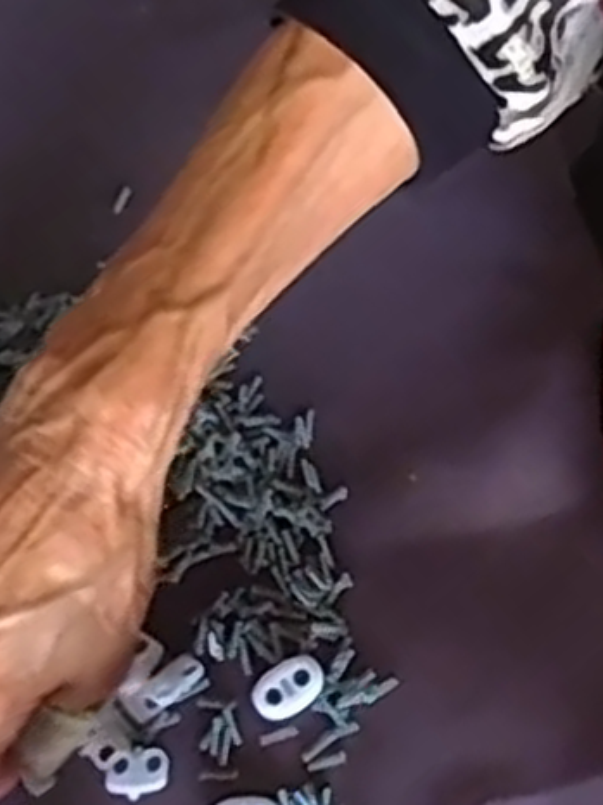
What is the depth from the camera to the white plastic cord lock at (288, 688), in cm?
36.9
